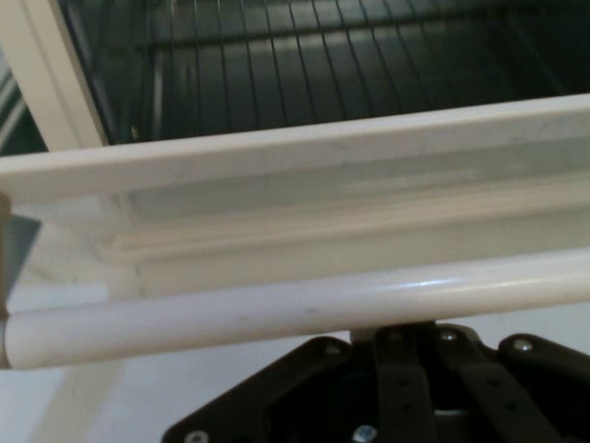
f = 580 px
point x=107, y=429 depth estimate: 36.3 cm
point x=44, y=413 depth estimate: 37.2 cm
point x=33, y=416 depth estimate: 37.1 cm
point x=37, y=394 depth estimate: 38.1 cm
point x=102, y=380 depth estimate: 38.6 cm
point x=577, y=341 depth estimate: 38.2 cm
